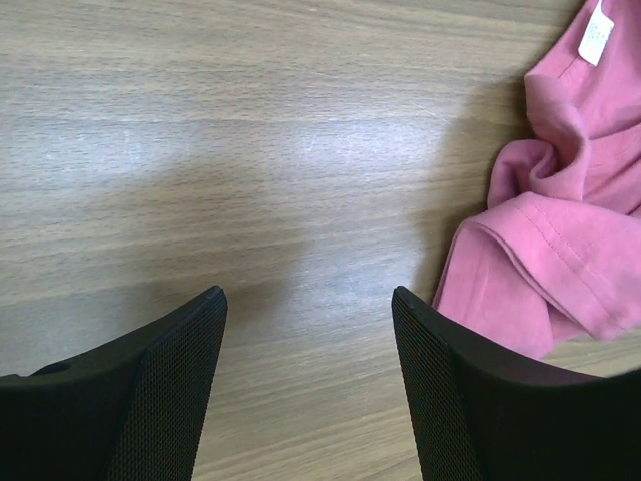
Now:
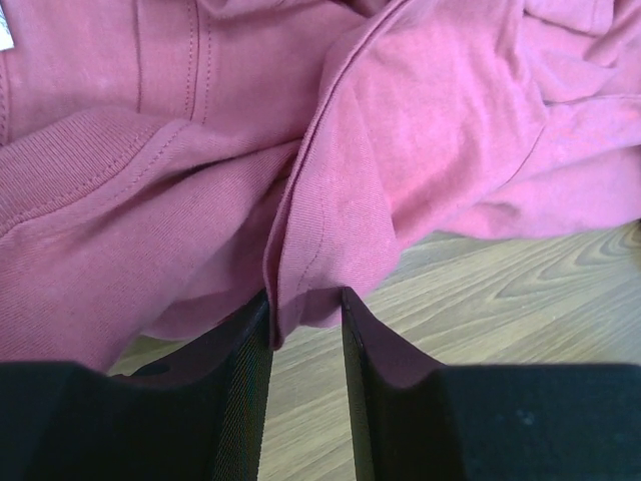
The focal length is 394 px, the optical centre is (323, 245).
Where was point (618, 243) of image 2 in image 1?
out of view
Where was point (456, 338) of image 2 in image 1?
hidden
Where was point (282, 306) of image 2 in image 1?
moved
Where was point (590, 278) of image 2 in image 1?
out of view
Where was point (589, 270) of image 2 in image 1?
out of view
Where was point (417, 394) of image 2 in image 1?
on the gripper
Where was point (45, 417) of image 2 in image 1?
on the gripper
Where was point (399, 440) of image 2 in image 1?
on the gripper
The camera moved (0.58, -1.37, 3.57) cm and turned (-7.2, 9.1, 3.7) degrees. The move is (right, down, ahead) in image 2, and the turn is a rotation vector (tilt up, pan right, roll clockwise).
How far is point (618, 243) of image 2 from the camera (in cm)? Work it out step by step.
Match in image 1: out of view, so can't triangulate
Depth: about 32.5 cm
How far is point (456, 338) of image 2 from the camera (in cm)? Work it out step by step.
Match in image 1: hidden, so can't triangulate
Depth: about 24.4 cm
